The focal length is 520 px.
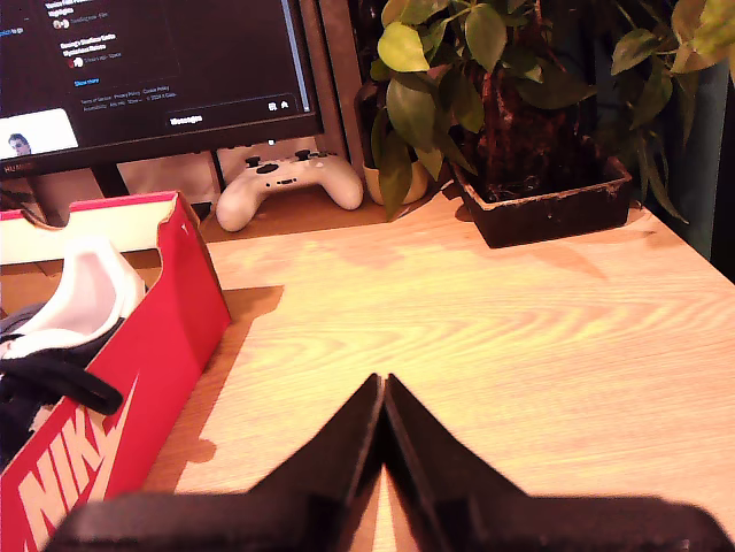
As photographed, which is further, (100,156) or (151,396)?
(100,156)

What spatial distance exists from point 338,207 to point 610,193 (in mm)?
277

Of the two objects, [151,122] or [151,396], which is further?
[151,122]

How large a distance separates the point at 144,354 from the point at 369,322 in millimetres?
154

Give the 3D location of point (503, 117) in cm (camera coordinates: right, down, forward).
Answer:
(11.2, -13.7, 45.5)

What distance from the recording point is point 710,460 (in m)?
0.25

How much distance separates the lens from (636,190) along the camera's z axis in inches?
17.95

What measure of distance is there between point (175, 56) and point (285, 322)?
22.8 cm

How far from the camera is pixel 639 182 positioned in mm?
453

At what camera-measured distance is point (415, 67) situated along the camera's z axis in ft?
1.26

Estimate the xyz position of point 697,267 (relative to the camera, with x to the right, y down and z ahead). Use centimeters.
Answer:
(23.3, -0.6, 37.8)

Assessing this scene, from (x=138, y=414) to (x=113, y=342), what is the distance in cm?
4.8

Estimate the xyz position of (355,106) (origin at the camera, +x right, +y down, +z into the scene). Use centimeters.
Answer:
(-1.9, -17.1, 52.7)

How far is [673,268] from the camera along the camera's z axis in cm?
38.1

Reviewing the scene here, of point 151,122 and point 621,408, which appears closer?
point 621,408

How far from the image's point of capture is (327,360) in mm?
359

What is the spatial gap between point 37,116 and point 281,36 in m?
0.23

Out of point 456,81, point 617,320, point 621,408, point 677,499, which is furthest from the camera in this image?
point 456,81

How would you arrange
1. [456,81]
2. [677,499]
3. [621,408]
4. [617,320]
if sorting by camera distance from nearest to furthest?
1. [677,499]
2. [621,408]
3. [617,320]
4. [456,81]

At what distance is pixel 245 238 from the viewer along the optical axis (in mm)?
549

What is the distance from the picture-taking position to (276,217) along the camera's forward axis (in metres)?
0.58

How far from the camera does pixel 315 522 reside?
58mm

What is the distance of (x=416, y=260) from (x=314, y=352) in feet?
0.44
